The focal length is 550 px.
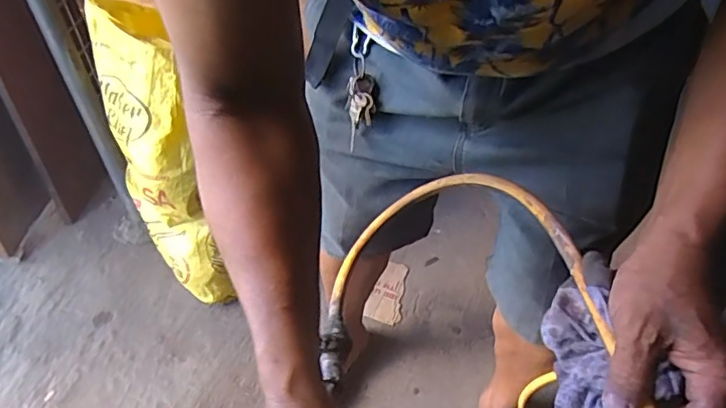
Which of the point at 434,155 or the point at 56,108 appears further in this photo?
the point at 56,108

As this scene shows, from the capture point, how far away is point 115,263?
1420mm

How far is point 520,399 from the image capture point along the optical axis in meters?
0.910

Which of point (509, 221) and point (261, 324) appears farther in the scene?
point (509, 221)

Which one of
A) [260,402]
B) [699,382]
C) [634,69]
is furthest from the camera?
[260,402]

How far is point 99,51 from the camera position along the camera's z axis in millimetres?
1061

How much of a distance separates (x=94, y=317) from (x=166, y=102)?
60.0 centimetres

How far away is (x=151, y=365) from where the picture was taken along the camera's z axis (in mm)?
1204

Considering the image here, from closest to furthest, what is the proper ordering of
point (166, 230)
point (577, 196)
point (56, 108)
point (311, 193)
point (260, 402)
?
point (311, 193), point (577, 196), point (260, 402), point (166, 230), point (56, 108)

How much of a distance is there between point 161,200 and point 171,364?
1.175 feet

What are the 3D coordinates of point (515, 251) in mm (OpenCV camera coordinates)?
(189, 59, 686)

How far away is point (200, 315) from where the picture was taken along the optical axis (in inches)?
50.07

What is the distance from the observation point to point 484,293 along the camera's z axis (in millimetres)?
1276

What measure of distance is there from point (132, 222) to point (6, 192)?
317 mm

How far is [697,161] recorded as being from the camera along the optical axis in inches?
15.55

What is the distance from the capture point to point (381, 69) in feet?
2.066

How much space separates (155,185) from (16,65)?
504 millimetres

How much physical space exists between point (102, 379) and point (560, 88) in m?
1.110

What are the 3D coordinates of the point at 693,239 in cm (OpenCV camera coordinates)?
(22.3, 2.4, 37.5)

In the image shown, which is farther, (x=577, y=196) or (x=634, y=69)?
(x=577, y=196)

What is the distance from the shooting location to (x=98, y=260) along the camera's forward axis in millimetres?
1438

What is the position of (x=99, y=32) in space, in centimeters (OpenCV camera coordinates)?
(-49.4, -32.1, 103.4)

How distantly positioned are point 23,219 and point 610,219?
58.56 inches
